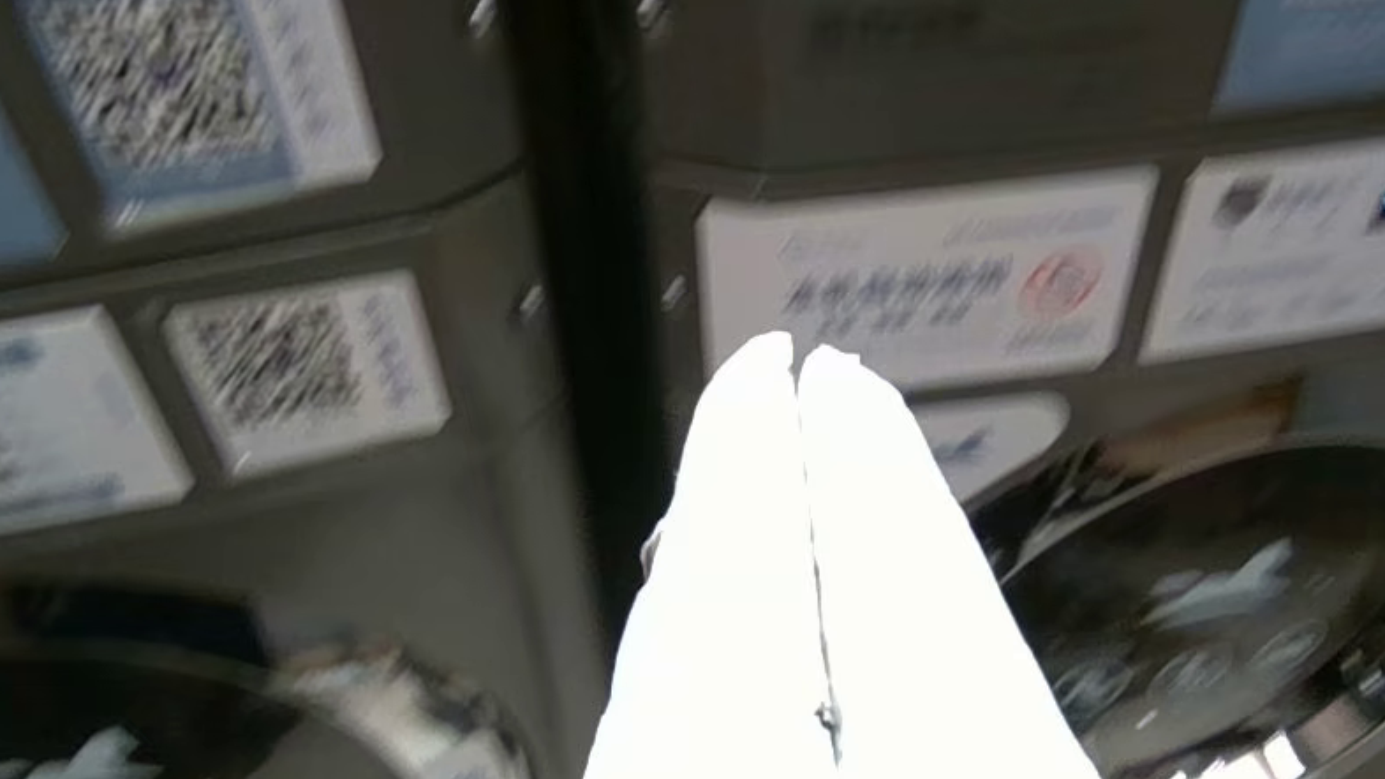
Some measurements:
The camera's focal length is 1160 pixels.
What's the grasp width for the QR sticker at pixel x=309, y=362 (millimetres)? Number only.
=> 102
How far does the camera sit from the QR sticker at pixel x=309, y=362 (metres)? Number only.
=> 0.497
